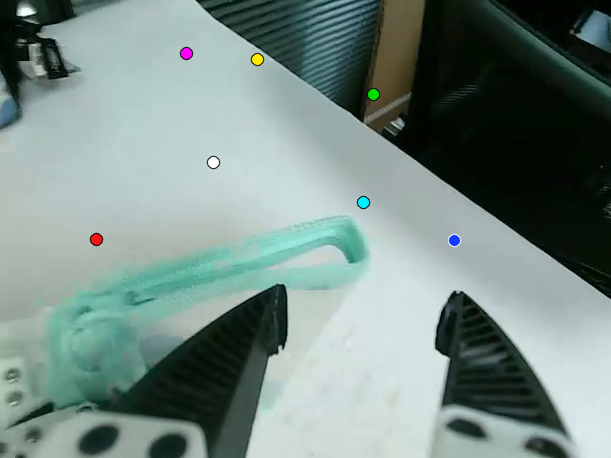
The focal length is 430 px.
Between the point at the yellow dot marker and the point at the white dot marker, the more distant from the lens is the point at the yellow dot marker.
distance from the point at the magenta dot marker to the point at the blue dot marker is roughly 41 centimeters
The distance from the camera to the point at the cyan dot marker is 46 centimeters.
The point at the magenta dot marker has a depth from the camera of 56 centimeters.
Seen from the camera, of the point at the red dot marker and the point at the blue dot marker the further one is the point at the blue dot marker.
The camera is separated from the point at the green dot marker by 118 centimeters.
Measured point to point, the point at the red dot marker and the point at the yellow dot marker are 33 centimeters apart.
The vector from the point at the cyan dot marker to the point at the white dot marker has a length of 17 centimeters.
